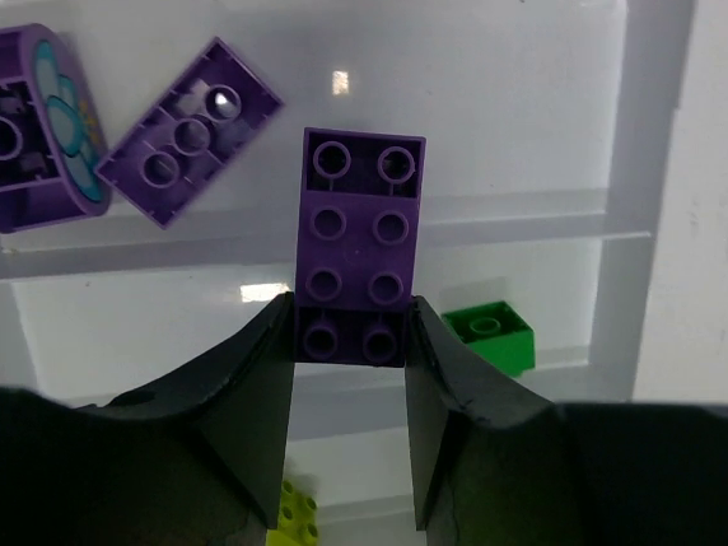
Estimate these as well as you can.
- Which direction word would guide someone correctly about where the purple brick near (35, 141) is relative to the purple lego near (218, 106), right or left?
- left
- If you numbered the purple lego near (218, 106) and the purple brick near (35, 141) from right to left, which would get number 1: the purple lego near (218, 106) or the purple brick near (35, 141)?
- the purple lego
